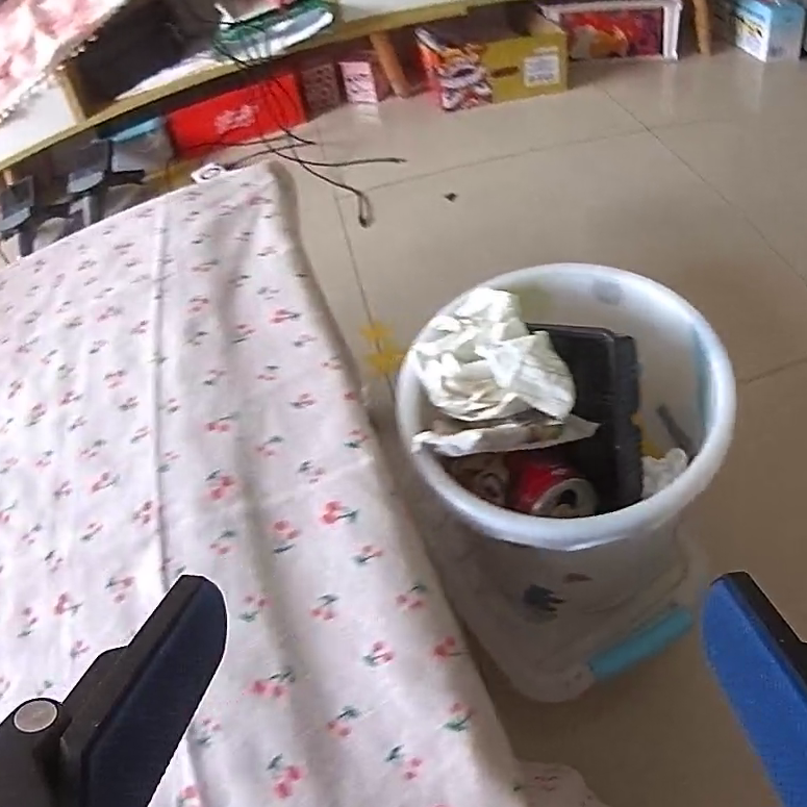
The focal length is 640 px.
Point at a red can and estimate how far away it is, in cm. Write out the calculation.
Position in the image: (545, 488)
Opposite edges: (509, 485), (590, 482)
Span in pixels = √((590 − 509)² + (485 − 482)²) = 81 px
True span ≈ 4.4 cm
Distance from the camera = focal length × true span ÷ span in pixels = 640 × 4.4 ÷ 81 = 34.8 cm
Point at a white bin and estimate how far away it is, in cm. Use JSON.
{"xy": [666, 324], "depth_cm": 37.9}
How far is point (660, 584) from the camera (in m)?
0.449
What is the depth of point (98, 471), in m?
0.324
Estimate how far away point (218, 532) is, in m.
0.292
